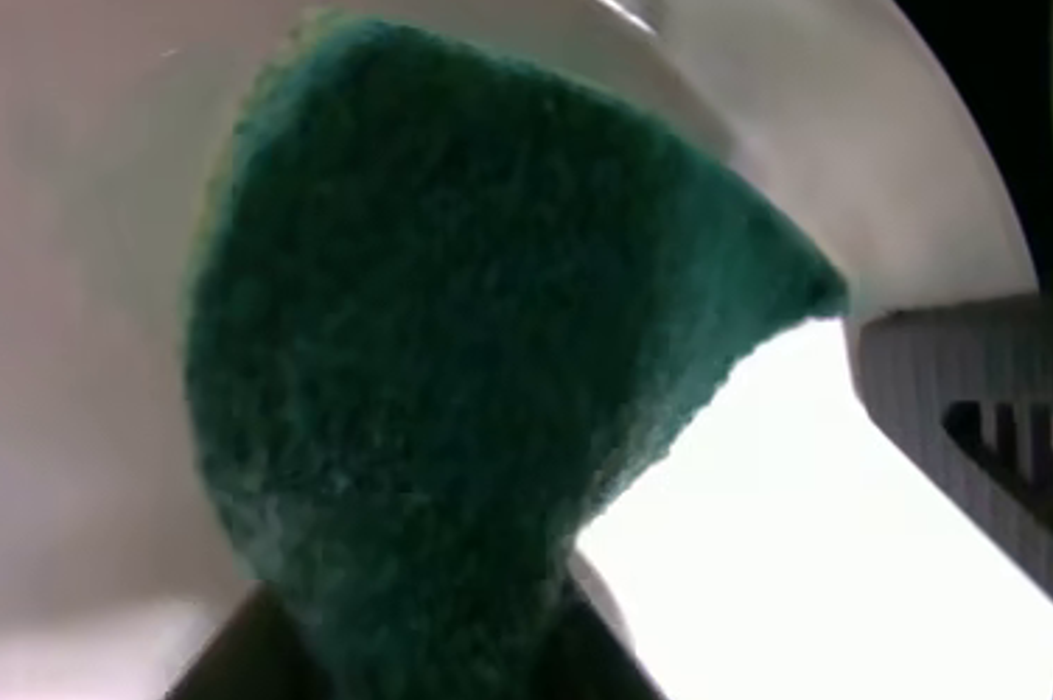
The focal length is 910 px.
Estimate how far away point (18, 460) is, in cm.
9.1
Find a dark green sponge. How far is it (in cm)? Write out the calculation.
Position in the image: (497, 278)
Opposite edges: (279, 595), (615, 98)
Span in pixels = √((615 - 279)² + (595 - 98)²) = 600 px
Actual span ≈ 5.0 cm
Depth = focal length · actual span / span in pixels = 910 · 5.0 / 600 = 7.6 cm
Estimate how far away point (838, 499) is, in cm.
11.4
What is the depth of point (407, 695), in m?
0.073
